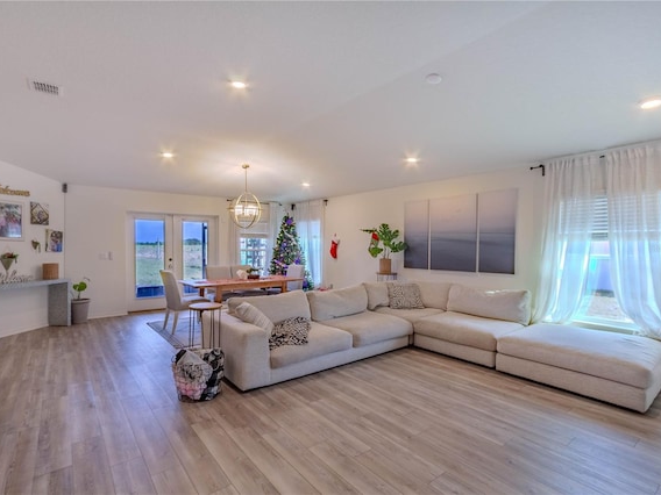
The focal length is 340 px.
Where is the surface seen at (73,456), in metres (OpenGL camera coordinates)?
(-1.62, -1.32, -2.08)

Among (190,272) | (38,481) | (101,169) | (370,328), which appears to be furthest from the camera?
(190,272)

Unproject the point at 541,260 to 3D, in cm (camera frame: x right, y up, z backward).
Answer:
(269, -17, -441)

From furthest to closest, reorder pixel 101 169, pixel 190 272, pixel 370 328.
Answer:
1. pixel 190 272
2. pixel 101 169
3. pixel 370 328

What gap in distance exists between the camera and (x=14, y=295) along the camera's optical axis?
485cm

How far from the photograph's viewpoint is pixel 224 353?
132 inches

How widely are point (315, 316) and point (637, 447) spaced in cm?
298

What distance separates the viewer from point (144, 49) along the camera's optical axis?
205 cm

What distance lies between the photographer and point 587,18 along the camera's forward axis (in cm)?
184

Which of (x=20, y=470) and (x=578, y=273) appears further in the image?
(x=578, y=273)

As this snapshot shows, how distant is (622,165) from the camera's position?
382cm

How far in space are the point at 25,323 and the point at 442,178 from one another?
6890 millimetres

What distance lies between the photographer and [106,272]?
6221 millimetres

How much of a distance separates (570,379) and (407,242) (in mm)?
3238

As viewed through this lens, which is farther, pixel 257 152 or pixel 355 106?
pixel 257 152

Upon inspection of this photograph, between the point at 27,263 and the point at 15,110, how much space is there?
313cm

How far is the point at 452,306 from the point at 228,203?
5.29 metres

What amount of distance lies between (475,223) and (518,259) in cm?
79

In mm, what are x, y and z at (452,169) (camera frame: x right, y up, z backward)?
(1753, 1137, -4952)

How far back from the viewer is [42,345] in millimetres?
4298

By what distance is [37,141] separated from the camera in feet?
12.4

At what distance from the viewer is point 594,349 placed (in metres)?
3.18

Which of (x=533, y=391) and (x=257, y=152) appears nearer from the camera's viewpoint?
(x=533, y=391)
